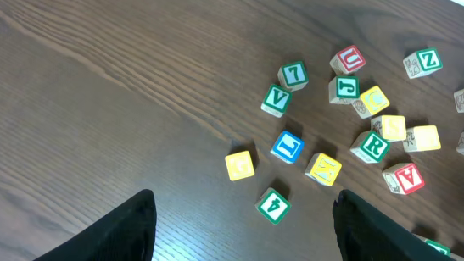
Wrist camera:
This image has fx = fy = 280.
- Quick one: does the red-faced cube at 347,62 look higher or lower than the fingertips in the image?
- higher
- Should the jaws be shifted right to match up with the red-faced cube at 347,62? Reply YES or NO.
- YES
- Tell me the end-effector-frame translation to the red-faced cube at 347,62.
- right: 13.8 cm, down: 3.2 cm and forward: 28.2 cm
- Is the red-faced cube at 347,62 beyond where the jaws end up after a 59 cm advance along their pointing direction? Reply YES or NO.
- NO
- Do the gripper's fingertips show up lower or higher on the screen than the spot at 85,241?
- higher
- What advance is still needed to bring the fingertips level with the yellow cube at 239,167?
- 19.5 cm
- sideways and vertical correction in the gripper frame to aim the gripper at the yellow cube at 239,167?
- left: 0.4 cm and down: 13.6 cm
